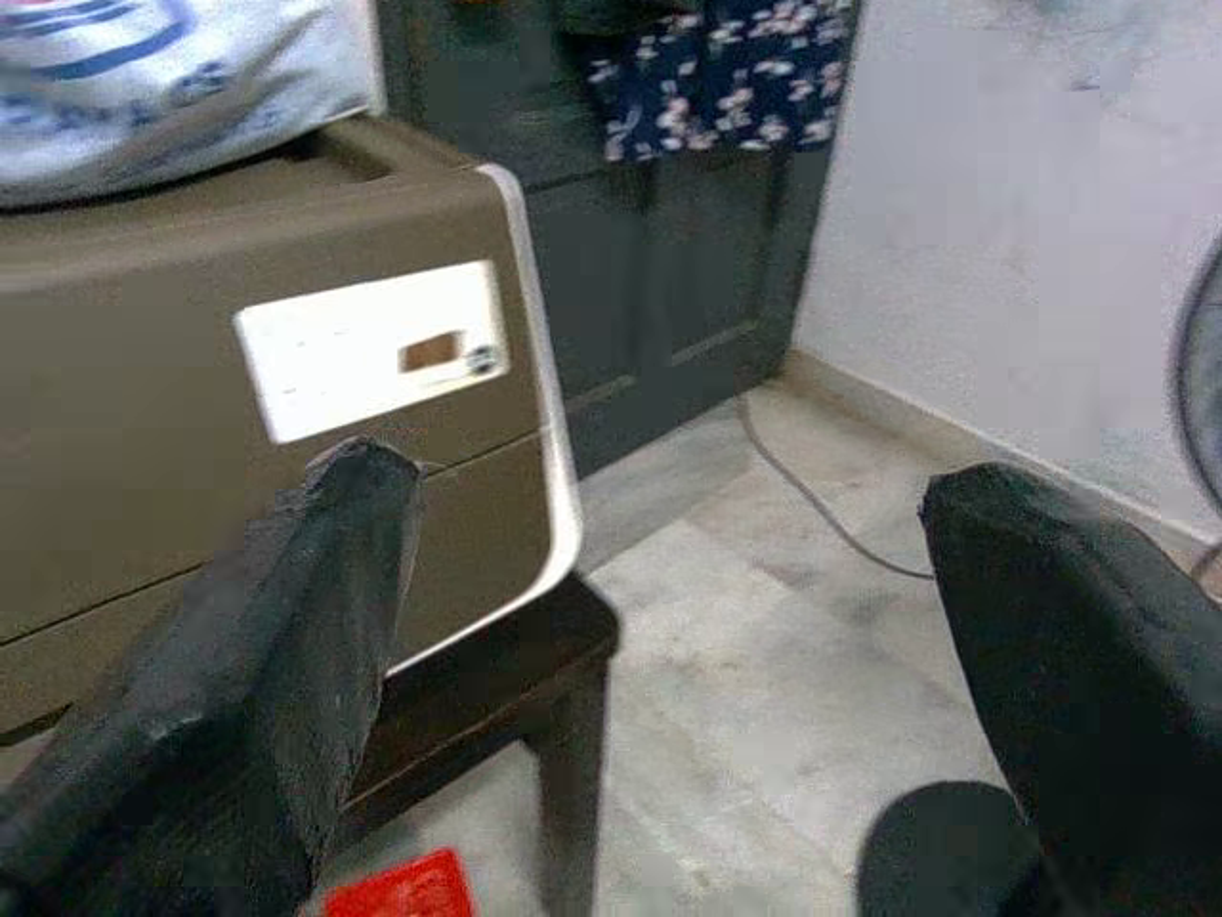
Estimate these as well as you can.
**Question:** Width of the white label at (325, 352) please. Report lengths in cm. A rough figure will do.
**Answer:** It measures about 5 cm.

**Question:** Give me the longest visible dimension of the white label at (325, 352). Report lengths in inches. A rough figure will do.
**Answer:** Looks like 4 in.

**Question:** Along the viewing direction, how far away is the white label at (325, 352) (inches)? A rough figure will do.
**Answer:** It's roughly 11 in from the lens.

